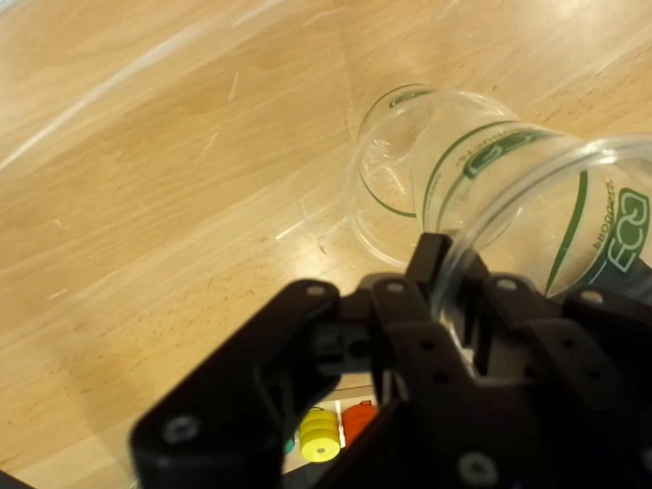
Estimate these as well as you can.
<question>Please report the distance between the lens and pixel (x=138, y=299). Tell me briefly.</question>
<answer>Close to 387 mm.</answer>
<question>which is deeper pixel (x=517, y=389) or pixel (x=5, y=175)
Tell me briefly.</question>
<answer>Pixel (x=5, y=175), I'd say.</answer>
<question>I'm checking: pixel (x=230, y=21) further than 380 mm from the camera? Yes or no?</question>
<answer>No.</answer>
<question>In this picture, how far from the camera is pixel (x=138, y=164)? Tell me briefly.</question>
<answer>It's roughly 335 mm from the lens.</answer>
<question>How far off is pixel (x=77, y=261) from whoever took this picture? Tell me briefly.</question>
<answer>That's 369 mm.</answer>
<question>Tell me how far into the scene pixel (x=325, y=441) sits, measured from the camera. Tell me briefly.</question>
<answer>The depth is 434 mm.</answer>
